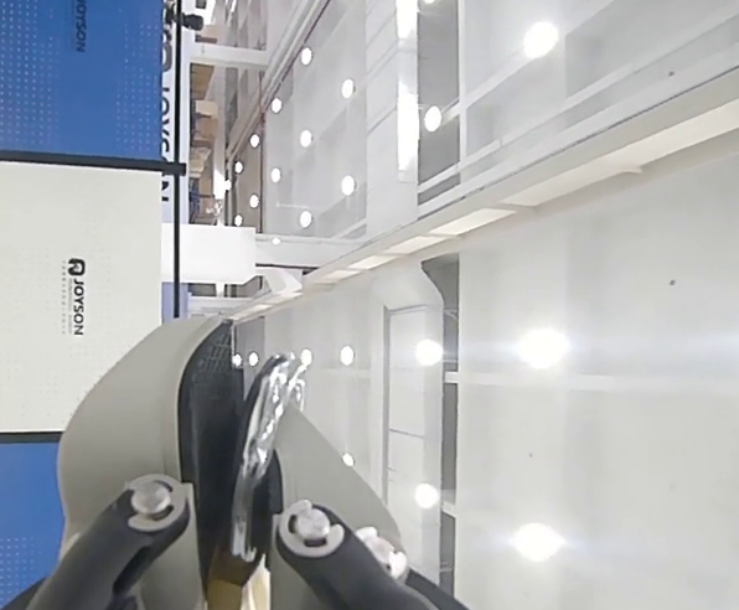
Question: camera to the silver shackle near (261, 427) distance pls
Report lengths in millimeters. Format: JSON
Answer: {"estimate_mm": 108}

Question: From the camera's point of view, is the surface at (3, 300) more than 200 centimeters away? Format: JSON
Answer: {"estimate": true}

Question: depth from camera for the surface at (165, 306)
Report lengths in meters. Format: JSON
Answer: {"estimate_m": 3.087}

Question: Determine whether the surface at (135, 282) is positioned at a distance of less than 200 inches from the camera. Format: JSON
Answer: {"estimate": true}

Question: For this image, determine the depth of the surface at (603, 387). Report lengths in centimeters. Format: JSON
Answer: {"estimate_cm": 511.8}

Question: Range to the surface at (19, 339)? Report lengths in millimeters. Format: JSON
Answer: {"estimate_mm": 2733}

